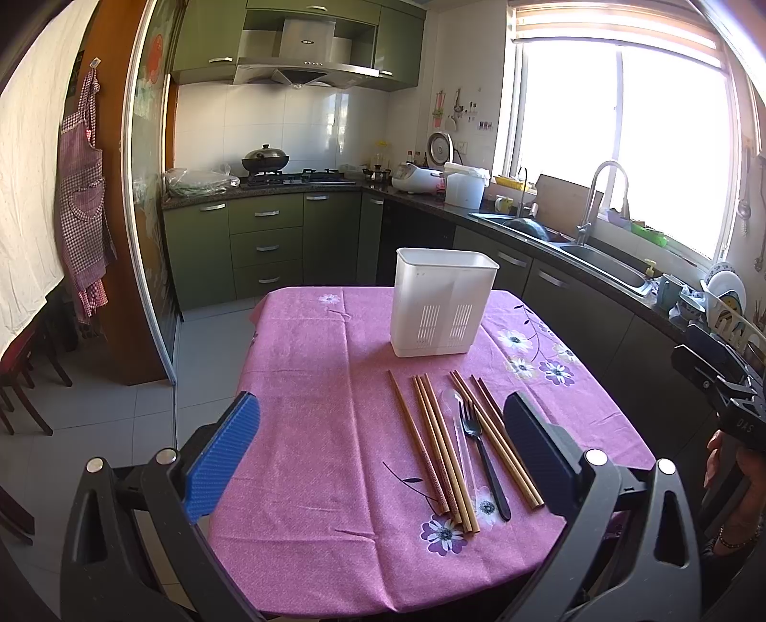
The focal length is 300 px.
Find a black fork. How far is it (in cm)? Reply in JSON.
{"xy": [472, 426], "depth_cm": 33.7}
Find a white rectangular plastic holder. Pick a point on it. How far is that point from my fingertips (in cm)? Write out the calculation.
Where the fingertips would meet: at (379, 390), depth: about 13.1 cm
White rectangular plastic holder: at (443, 290), depth: about 39.4 cm
Ahead = object depth - fingertip depth = 39.4 - 13.1 = 26.3 cm
Right of the fingertips: about 8.6 cm
Down from the fingertips: about -6.6 cm
Distance = sqrt(ahead^2 + right^2 + down^2) = sqrt(26.3^2 + 8.6^2 + (-6.6)^2) = 28.4 cm
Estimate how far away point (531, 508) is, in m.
0.23
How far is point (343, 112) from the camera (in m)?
1.96
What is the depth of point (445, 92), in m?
1.63
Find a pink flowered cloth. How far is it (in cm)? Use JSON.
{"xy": [325, 526], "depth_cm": 21.8}
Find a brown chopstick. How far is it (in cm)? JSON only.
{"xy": [426, 381], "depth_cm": 40.5}
